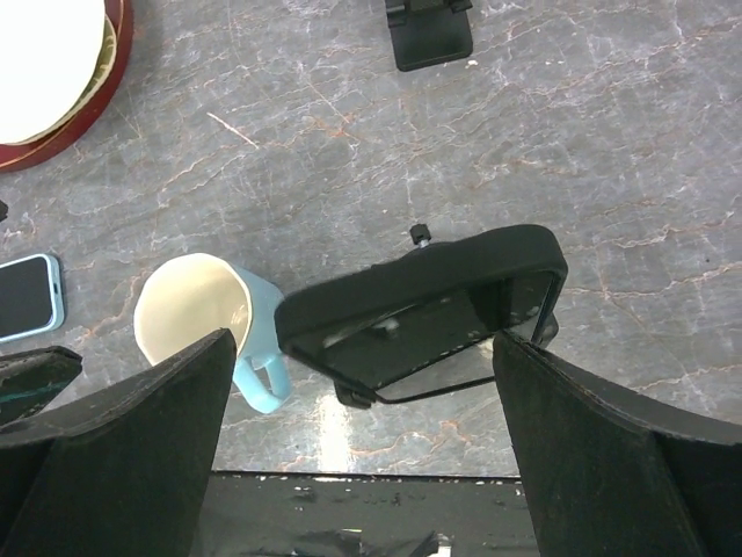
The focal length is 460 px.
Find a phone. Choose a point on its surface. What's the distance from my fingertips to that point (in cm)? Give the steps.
Where the fingertips would meet: at (363, 343), depth ~ 14.9 cm
Phone: at (26, 297), depth ~ 43.5 cm
Forward = object depth - fingertip depth = 43.5 - 14.9 = 28.6 cm
Right of the fingertips ~ -33.1 cm
Down from the fingertips ~ -0.3 cm
Total distance = sqrt(forward**2 + right**2 + down**2) = sqrt(28.6**2 + (-33.1)**2 + (-0.3)**2) = 43.7 cm
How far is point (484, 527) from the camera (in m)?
0.340
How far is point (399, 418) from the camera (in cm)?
36.5
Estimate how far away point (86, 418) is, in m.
0.080
